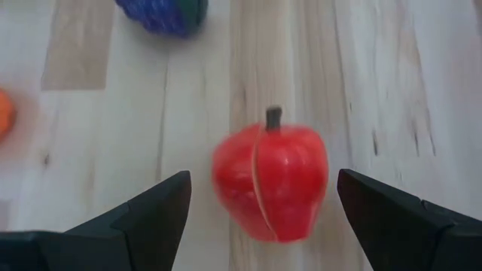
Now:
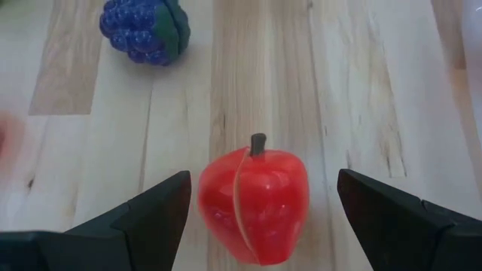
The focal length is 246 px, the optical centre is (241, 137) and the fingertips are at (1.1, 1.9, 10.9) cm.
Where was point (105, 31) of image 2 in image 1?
[119, 1]
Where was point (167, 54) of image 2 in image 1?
[185, 24]
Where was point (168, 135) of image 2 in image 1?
[186, 111]
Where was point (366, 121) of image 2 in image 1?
[393, 95]
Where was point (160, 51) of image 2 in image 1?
[178, 21]
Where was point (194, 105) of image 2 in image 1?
[213, 79]
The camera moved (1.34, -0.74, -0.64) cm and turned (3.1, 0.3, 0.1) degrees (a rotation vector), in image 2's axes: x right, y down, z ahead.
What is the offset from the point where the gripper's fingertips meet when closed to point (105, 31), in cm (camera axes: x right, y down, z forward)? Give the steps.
Match in image 1: (119, 1)
Lens distortion: small
With the camera's turn undone = (119, 1) rotated by (-3.1, -0.3, -0.1) degrees = (121, 18)
Disparity in x = 121 - 105 = 16 px
Pixels from centre = 121 - 241 = -120 px
Depth = (focal length * move right - pixels from centre * move ahead) / disparity = (246 * 1.34 - (-120) * (-0.64)) / 16 = (329.64 - 76.8) / 16 = 252.84 / 16 = 15.8 cm
Right of the camera ≈ -8.9 cm
Down from the camera ≈ -6.8 cm
Offset = (right, down, depth) - fingertips = (-8.9, -6.8, 15.8) - (1.1, 1.9, 10.9) = (-10.0, -8.7, 4.9) cm
Between the fingers? no
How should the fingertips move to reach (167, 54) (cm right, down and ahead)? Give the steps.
Match in image 1: (185, 24)
Lens distortion: small
With the camera's turn undone = (185, 24) rotated by (-3.1, -0.3, -0.1) degrees = (185, 40)
Disparity in x = 185 - 167 = 18 px
Pixels from centre = 185 - 241 = -56 px
Depth = (focal length * move right - pixels from centre * move ahead) / disparity = (246 * 1.34 - (-56) * (-0.64)) / 18 = (329.64 - 35.84) / 18 = 293.8 / 18 = 16.3 cm
Right of the camera = (x - centre x) * depth / focal length = (167 - 241) * 16.3 / 246 = -4.9 cm
Down from the camera = (y - centre y) * depth / focal length = (54 - 137) * 16.3 / 246 = -5.5 cm
Offset = (right, down, depth) - fingertips = (-4.9, -5.5, 16.3) - (1.1, 1.9, 10.9) = (-6.0, -7.4, 5.4) cm
Between the fingers? no
